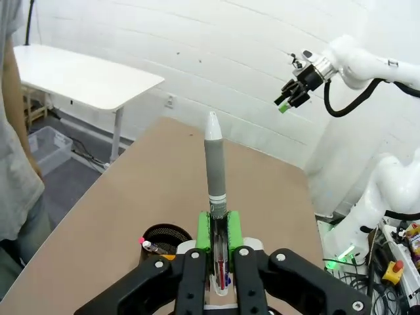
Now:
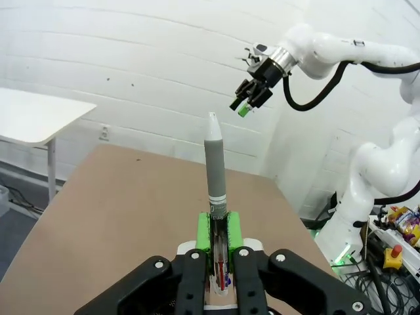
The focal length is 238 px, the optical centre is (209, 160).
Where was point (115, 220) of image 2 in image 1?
[161, 180]
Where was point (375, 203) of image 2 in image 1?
[386, 215]
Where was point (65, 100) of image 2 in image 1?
[135, 71]
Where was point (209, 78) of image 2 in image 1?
[271, 64]
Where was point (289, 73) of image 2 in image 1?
[329, 80]
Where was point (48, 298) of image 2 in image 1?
[101, 224]
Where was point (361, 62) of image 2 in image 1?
[394, 82]
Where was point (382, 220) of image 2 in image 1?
[400, 234]
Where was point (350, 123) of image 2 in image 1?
[402, 131]
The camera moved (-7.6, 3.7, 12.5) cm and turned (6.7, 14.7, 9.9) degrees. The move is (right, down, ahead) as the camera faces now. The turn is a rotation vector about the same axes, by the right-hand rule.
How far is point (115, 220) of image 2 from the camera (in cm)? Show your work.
Match in image 1: (161, 180)
Lens distortion: too large to triangulate
Depth by eye ≈ 39.9 cm
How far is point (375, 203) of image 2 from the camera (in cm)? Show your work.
Match in image 1: (386, 215)
Lens distortion: too large to triangulate
Depth by eye ≈ 62.7 cm
